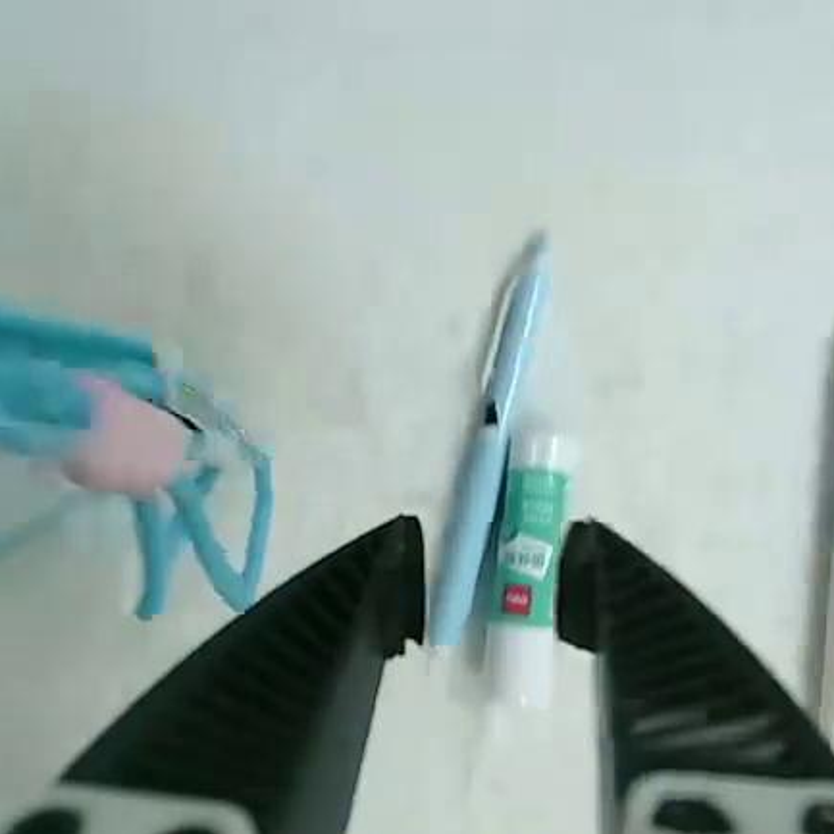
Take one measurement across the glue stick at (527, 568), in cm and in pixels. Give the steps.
Real span ≈ 8.8 cm
Opposite edges: (514, 706), (542, 430)
Span in pixels = √((542 - 514)² + (706 - 430)²) = 277 px
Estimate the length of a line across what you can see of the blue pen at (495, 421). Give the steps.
Real span ≈ 14.3 cm
Opposite edges: (440, 646), (542, 237)
Span in pixels = √((542 - 440)² + (646 - 237)²) = 422 px
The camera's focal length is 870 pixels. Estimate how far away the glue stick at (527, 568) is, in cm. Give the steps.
Depth = focal length · real span / span in pixels = 870 · 8.8 / 277 = 27.6 cm
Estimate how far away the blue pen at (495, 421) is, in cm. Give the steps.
Depth = focal length · real span / span in pixels = 870 · 14.3 / 422 = 29.5 cm
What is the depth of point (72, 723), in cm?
26.5
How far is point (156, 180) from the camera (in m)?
0.311
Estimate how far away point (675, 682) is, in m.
0.099
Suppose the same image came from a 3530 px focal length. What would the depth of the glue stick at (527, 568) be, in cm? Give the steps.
Depth = focal length · real span / span in pixels = 3530 · 8.8 / 277 = 112.1 cm
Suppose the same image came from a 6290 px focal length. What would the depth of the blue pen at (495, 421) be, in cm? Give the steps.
Depth = focal length · real span / span in pixels = 6290 · 14.3 / 422 = 213.1 cm
